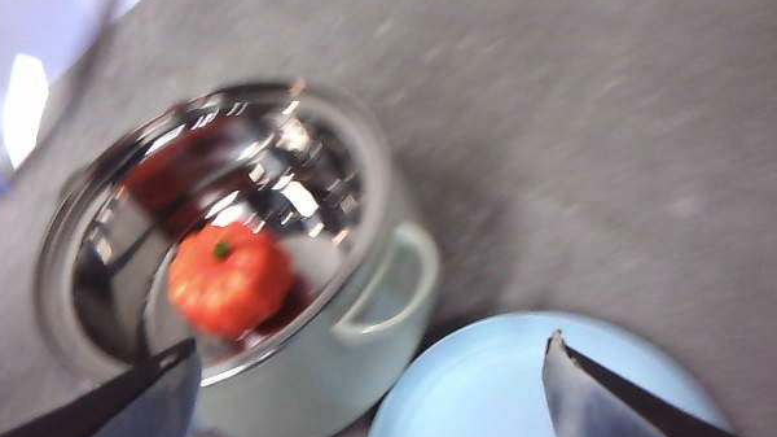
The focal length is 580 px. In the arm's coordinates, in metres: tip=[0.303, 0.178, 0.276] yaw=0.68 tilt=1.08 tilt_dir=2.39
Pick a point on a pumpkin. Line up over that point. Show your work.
Pumpkin: pixel (227, 283)
Going straight down, the gripper lands: below the image
Offset right in the image: about -0.130 m
Offset up in the image: about 0.144 m
Image right, in the arm's axes = (cos(yaw), sin(yaw)) = (cos(0.68), sin(0.68)) = (0.778, 0.629)
Image up, in the arm's axes = (-sin(yaw), cos(yaw)) = (-0.629, 0.778)
Move = offset right * image right + offset up * image up = -0.130 * (0.778, 0.629) + 0.144 * (-0.629, 0.778) = (-0.192, 0.030) m
Goal = tip + move = (0.303, 0.178) + (-0.192, 0.030) = (0.111, 0.208) m
Length of the move = sqrt((-0.192)^2 + 0.030^2) = 0.194 m
Lined up before moving (within 0.02 m)? 0.194 >= 0.02, so no
